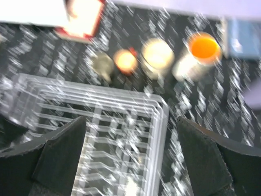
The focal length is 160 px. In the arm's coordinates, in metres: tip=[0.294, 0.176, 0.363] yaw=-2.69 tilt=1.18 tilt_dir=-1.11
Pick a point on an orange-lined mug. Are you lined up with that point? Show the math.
Orange-lined mug: at (200, 49)
Spot straight below the gripper: (134, 141)
Gap right in the picture: about 0.186 m
Gap up in the picture: about 0.242 m
Picture right, in the arm's axes = (cos(yaw), sin(yaw)) = (cos(-2.69), sin(-2.69)) = (-0.900, -0.436)
Picture up, in the arm's axes = (-sin(yaw), cos(yaw)) = (0.436, -0.900)
Move = gap right * picture right + gap up * picture up = 0.186 * (-0.900, -0.436) + 0.242 * (0.436, -0.900) = (-0.062, -0.299) m
New position = tip + move = (0.294, 0.176) + (-0.062, -0.299) = (0.232, -0.123) m
Distance to move = sqrt((-0.062)^2 + (-0.299)^2) = 0.305 m
Lined up (within 0.02 m)? 0.305 >= 0.02, so no
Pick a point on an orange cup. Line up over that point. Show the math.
Orange cup: at (125, 60)
Spot straight below the gripper: (134, 141)
Gap right in the picture: about -0.026 m
Gap up in the picture: about 0.243 m
Picture right, in the arm's axes = (cos(yaw), sin(yaw)) = (cos(-2.69), sin(-2.69)) = (-0.900, -0.436)
Picture up, in the arm's axes = (-sin(yaw), cos(yaw)) = (0.436, -0.900)
Move = gap right * picture right + gap up * picture up = -0.026 * (-0.900, -0.436) + 0.243 * (0.436, -0.900) = (0.129, -0.207) m
New position = tip + move = (0.294, 0.176) + (0.129, -0.207) = (0.423, -0.031) m
Distance to move = sqrt(0.129^2 + (-0.207)^2) = 0.244 m
Lined up before moving (within 0.02 m)? 0.244 >= 0.02, so no
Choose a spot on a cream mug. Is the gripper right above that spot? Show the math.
Cream mug: at (157, 55)
Spot straight below the gripper: (134, 141)
Gap right in the picture: about 0.072 m
Gap up in the picture: about 0.246 m
Picture right, in the arm's axes = (cos(yaw), sin(yaw)) = (cos(-2.69), sin(-2.69)) = (-0.900, -0.436)
Picture up, in the arm's axes = (-sin(yaw), cos(yaw)) = (0.436, -0.900)
Move = gap right * picture right + gap up * picture up = 0.072 * (-0.900, -0.436) + 0.246 * (0.436, -0.900) = (0.042, -0.253) m
New position = tip + move = (0.294, 0.176) + (0.042, -0.253) = (0.336, -0.077) m
Distance to move = sqrt(0.042^2 + (-0.253)^2) = 0.256 m
Lined up (within 0.02 m)? 0.256 >= 0.02, so no
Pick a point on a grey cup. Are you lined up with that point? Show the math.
Grey cup: at (102, 64)
Spot straight below the gripper: (134, 141)
Gap right in the picture: about -0.102 m
Gap up in the picture: about 0.237 m
Picture right, in the arm's axes = (cos(yaw), sin(yaw)) = (cos(-2.69), sin(-2.69)) = (-0.900, -0.436)
Picture up, in the arm's axes = (-sin(yaw), cos(yaw)) = (0.436, -0.900)
Move = gap right * picture right + gap up * picture up = -0.102 * (-0.900, -0.436) + 0.237 * (0.436, -0.900) = (0.195, -0.169) m
New position = tip + move = (0.294, 0.176) + (0.195, -0.169) = (0.489, 0.007) m
Distance to move = sqrt(0.195^2 + (-0.169)^2) = 0.258 m
Lined up (within 0.02 m)? 0.258 >= 0.02, so no
